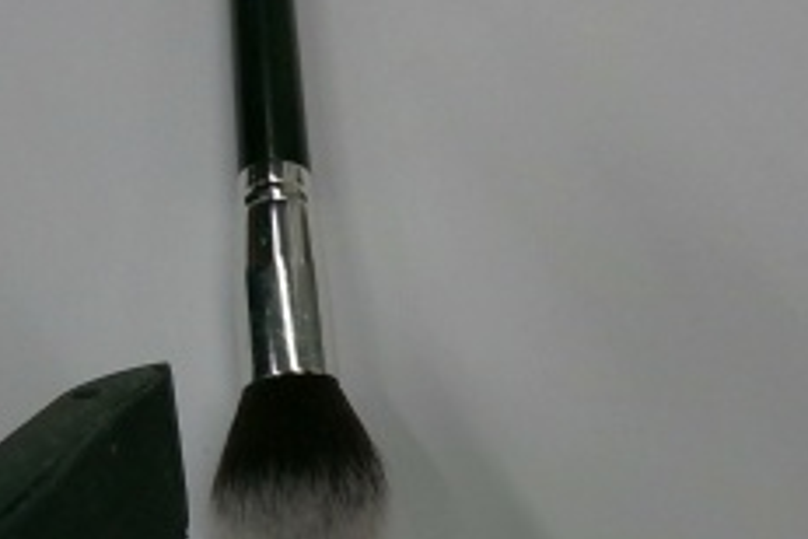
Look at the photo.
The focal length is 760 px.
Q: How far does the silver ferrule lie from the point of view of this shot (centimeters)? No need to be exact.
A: 17 cm
